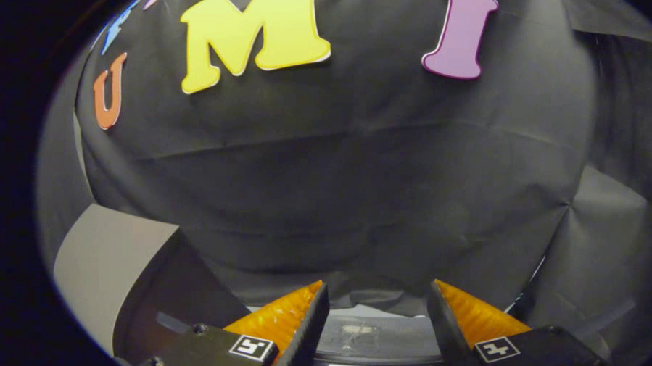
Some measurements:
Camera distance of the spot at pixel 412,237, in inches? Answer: Close to 25.4 in.
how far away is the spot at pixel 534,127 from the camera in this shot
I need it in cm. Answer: It's roughly 33.0 cm from the lens.
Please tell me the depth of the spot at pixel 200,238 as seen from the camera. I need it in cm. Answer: It's 81.7 cm away.
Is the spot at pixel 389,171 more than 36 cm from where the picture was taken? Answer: yes
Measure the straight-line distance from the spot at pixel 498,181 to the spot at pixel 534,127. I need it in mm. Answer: Somewhere around 178 mm.
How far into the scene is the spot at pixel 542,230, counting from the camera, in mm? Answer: Depth: 383 mm.
